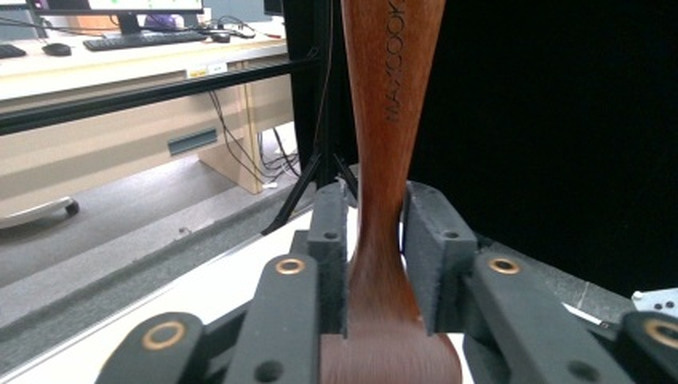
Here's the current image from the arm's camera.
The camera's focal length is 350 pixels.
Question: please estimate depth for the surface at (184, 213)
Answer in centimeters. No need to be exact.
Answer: Around 169 cm.

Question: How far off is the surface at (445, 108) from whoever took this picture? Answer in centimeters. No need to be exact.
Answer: The surface at (445, 108) sits about 105 cm away.

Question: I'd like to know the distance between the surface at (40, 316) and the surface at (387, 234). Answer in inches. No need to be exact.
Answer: Looks like 62 in.

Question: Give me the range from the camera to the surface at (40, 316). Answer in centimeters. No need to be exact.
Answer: I'd say 119 cm.

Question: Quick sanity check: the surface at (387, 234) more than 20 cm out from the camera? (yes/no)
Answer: no

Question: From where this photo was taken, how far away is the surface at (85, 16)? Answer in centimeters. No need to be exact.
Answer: I'd say 152 cm.

